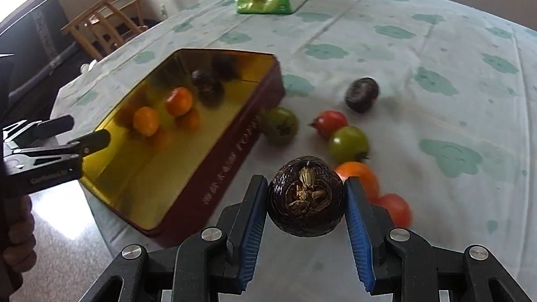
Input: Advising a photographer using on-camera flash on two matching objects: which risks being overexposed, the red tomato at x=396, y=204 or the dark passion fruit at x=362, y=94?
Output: the red tomato
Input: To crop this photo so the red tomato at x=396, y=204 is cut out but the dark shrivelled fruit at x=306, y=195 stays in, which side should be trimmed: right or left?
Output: right
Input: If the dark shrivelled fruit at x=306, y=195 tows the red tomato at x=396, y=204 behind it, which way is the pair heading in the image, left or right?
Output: left
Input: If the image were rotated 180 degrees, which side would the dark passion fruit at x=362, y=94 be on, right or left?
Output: left
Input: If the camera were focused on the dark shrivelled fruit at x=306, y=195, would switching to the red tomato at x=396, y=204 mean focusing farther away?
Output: yes
